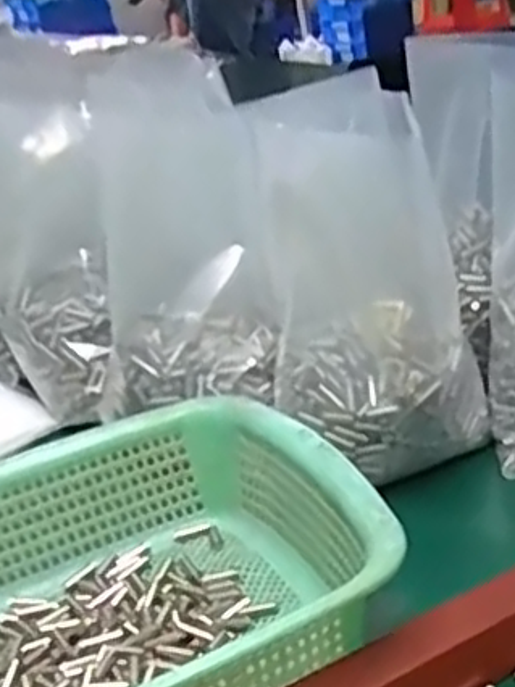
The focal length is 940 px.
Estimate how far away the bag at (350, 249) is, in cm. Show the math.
Edges: (302, 86), (397, 481)
Actual size ~ 24.9 cm
Apparent size = sqrt((397 - 302)**2 + (481 - 86)**2) = 406 px
Depth = focal length * actual size / apparent size = 940 * 24.9 / 406 = 57.7 cm
